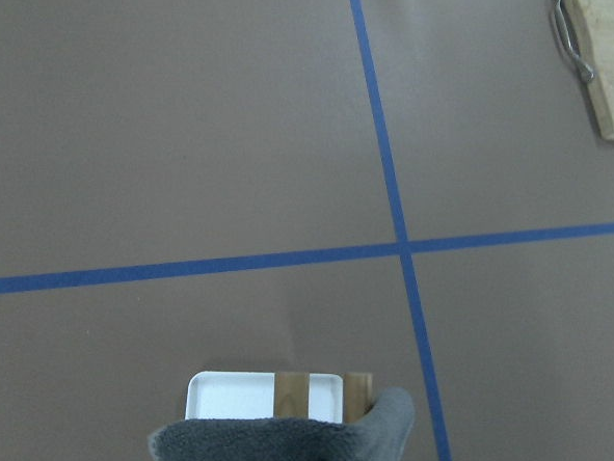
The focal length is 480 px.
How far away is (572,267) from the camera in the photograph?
0.406 m

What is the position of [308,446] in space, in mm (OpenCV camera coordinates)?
(0, 69, 154)

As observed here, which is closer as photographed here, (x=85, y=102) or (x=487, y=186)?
(x=85, y=102)

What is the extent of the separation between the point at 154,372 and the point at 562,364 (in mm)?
306

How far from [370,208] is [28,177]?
235 mm

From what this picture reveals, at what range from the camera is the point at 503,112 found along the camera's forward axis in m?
0.429

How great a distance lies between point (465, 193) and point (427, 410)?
0.567 feet

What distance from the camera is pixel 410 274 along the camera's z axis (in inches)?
14.30

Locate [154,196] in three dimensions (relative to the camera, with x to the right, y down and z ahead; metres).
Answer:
(-0.103, -0.023, 0.327)

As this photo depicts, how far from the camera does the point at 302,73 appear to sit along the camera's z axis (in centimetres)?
38.3

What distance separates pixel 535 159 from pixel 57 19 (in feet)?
1.298

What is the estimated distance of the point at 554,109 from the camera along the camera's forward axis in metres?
0.446

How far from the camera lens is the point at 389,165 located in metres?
0.383

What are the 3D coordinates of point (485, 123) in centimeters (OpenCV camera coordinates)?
(15.5, -9.3, 42.0)

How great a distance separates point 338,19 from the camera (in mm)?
406

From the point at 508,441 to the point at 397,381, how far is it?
97 mm

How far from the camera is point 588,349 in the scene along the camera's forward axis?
38.9cm

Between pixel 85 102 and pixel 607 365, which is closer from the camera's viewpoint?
pixel 85 102

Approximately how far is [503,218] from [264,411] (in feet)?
0.803

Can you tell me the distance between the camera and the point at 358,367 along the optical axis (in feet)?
1.096

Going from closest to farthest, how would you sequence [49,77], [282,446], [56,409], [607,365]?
1. [282,446]
2. [56,409]
3. [49,77]
4. [607,365]

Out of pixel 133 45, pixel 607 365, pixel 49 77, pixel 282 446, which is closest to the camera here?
pixel 282 446

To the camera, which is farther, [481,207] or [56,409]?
[481,207]
